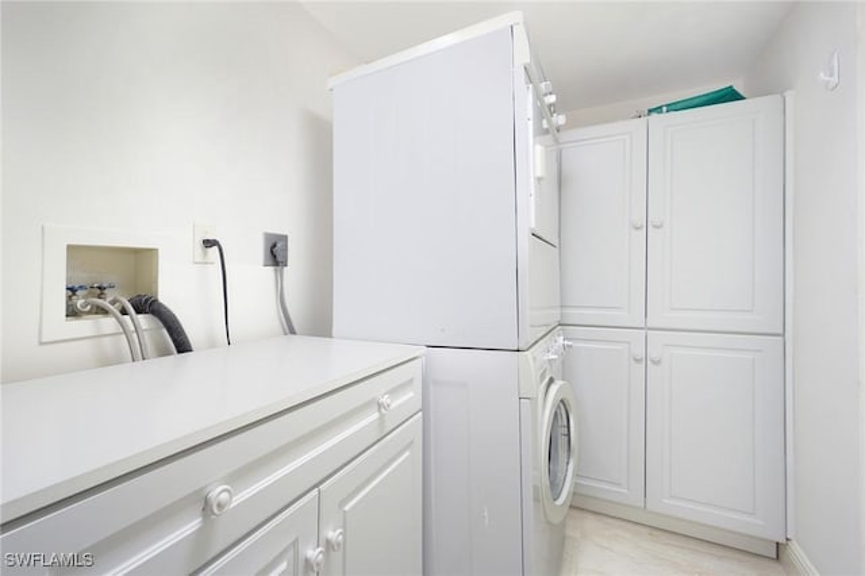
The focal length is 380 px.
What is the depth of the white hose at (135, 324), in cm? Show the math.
Edges: (114, 296), (148, 358)
Real size ≈ 18.1 cm
Apparent size = √((148 − 114)² + (358 − 296)²) = 71 px
Depth = focal length × real size / apparent size = 380 × 18.1 / 71 = 96.9 cm
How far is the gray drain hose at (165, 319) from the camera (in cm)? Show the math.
Edges: (136, 294), (193, 350)
Real size ≈ 21.6 cm
Apparent size = √((193 − 136)² + (350 − 294)²) = 80 px
Depth = focal length × real size / apparent size = 380 × 21.6 / 80 = 102.6 cm
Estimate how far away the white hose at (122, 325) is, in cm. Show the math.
Edges: (79, 299), (141, 359)
Real size ≈ 21.5 cm
Apparent size = √((141 − 79)² + (359 − 299)²) = 86 px
Depth = focal length × real size / apparent size = 380 × 21.5 / 86 = 95.0 cm
